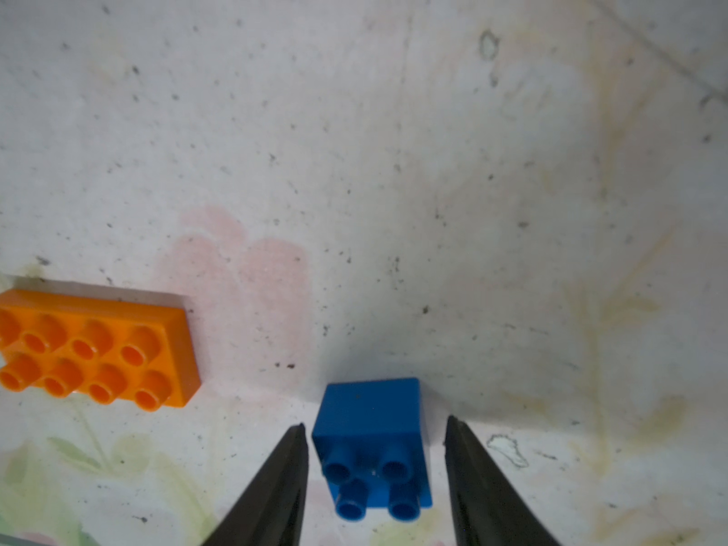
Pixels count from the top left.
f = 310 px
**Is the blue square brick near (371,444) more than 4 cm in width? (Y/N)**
N

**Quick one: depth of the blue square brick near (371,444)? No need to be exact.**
8 cm

